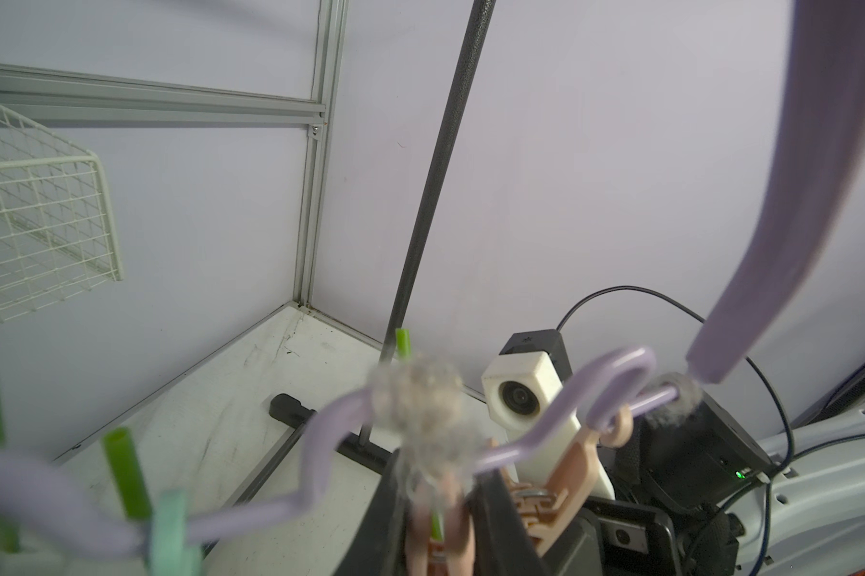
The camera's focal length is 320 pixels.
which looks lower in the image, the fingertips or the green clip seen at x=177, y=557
the green clip seen at x=177, y=557
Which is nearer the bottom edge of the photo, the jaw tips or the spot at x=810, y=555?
the spot at x=810, y=555
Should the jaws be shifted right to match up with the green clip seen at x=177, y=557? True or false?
false
